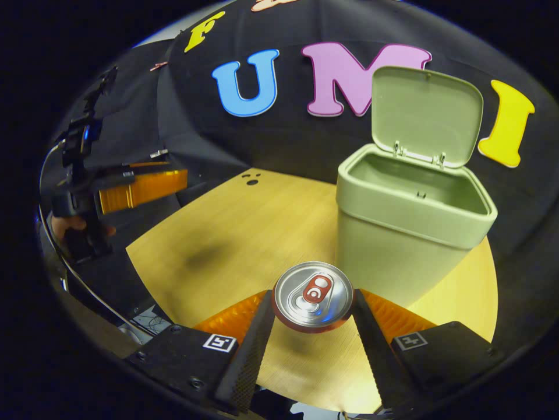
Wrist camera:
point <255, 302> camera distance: 12.5 cm
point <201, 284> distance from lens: 39.1 cm
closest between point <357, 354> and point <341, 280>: point <341, 280>
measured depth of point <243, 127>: 68.9 cm
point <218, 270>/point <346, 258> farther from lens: point <218, 270>
